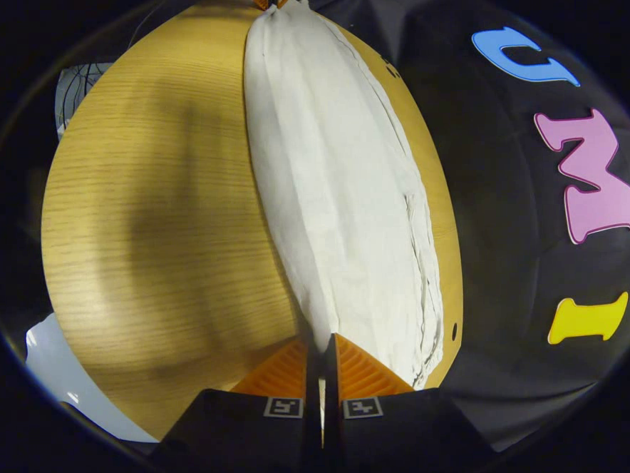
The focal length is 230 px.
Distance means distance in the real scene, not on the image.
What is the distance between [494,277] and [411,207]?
446mm

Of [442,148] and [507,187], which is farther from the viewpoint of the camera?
[442,148]

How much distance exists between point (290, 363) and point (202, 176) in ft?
0.398

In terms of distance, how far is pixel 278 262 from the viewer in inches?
5.44

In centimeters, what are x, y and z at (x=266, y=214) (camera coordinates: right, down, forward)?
(-3.0, -1.5, 13.5)

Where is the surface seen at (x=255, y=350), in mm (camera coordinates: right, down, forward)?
(-35, 76, 115)

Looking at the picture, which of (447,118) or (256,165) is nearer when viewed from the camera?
(256,165)

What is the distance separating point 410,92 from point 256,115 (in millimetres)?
760

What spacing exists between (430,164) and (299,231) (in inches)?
18.69

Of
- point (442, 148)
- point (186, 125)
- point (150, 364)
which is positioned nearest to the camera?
point (150, 364)

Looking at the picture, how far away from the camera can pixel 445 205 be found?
493mm

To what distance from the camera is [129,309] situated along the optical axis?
7.3 centimetres

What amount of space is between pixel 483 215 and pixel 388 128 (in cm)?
41.7

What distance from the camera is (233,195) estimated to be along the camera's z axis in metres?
0.123

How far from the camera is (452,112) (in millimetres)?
493

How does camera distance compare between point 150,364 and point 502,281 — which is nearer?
point 150,364

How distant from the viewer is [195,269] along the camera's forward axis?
10.2 cm

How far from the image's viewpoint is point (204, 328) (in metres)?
0.098

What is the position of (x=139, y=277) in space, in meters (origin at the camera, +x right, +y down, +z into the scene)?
(-0.080, 0.021, 0.080)

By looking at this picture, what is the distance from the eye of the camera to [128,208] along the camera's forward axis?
0.080m

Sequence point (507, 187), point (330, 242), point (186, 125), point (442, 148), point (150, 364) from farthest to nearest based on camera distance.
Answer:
point (442, 148), point (507, 187), point (330, 242), point (186, 125), point (150, 364)

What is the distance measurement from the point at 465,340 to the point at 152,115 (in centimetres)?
90.0

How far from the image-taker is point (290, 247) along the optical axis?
0.139 metres
